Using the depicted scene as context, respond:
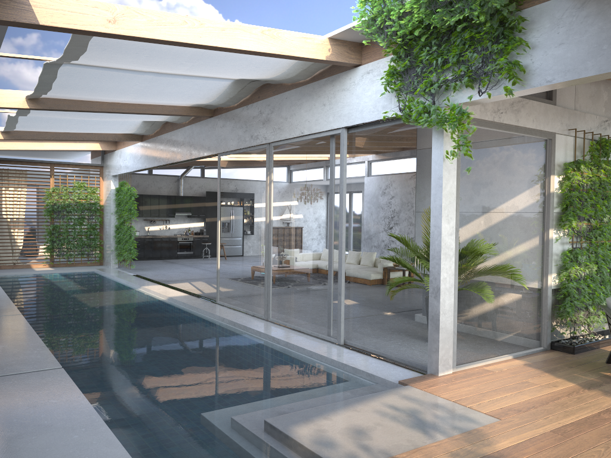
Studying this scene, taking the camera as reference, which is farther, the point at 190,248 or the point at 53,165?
the point at 190,248

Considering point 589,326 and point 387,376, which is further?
point 589,326

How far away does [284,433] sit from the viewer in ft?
12.8

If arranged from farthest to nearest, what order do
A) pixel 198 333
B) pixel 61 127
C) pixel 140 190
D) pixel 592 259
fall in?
pixel 140 190, pixel 61 127, pixel 198 333, pixel 592 259

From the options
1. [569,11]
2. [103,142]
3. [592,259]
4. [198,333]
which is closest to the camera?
[569,11]

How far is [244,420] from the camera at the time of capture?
14.3ft

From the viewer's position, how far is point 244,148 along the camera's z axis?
8772 mm

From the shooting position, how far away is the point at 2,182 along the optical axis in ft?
48.9

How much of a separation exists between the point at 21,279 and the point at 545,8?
12.9 metres

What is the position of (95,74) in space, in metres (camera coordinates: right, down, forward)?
(-2.81, -2.06, 7.07)

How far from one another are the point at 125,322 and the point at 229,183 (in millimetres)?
2874

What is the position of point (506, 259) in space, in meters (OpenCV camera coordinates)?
(2.29, 0.34, 6.02)

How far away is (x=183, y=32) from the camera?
16.6 ft

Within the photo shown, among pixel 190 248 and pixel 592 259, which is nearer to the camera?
pixel 592 259

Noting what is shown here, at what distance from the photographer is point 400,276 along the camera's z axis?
5922 millimetres

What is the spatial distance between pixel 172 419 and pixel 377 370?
7.40 feet

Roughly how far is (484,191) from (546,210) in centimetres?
120

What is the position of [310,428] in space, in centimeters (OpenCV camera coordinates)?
(4, 151, 399)

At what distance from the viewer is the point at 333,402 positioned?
4802mm

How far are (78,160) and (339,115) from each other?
1183 cm

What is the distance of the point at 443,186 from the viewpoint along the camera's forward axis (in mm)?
5295

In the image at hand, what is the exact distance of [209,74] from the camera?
23.2 ft

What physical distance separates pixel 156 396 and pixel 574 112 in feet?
19.3
